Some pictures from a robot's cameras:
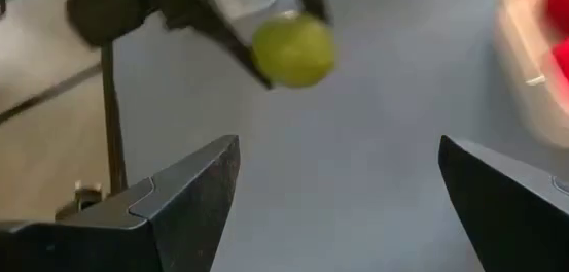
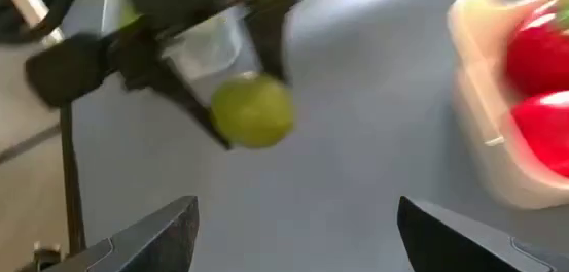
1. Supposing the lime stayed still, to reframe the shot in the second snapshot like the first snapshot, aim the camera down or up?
down
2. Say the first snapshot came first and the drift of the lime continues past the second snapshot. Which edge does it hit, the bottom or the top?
the bottom
